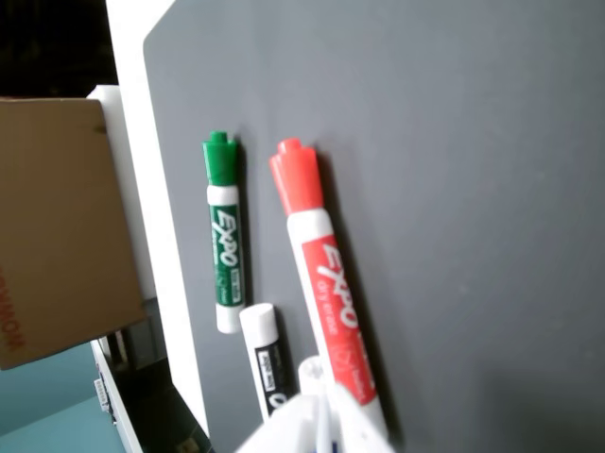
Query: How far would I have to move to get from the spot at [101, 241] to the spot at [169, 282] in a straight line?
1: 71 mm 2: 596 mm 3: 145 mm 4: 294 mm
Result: 4
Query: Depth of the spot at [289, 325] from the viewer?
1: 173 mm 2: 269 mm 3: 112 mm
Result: 1
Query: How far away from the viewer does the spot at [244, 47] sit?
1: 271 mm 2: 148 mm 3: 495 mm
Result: 2
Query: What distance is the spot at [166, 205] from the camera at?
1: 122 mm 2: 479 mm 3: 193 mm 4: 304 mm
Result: 4
